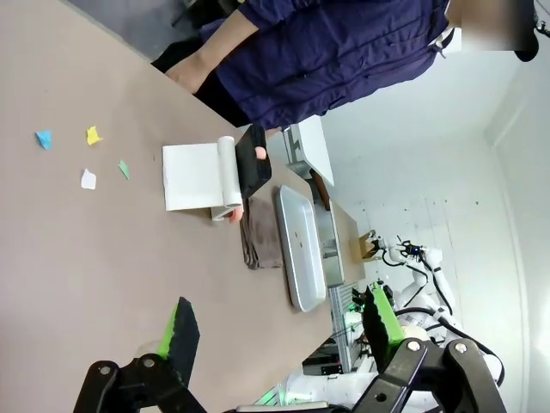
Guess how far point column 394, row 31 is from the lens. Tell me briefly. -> Looks like 639 millimetres.
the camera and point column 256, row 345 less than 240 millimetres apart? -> No.
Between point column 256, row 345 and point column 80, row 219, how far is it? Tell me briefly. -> My estimate is 424 millimetres.
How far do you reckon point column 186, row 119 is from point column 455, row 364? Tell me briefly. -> That's roughly 544 millimetres.
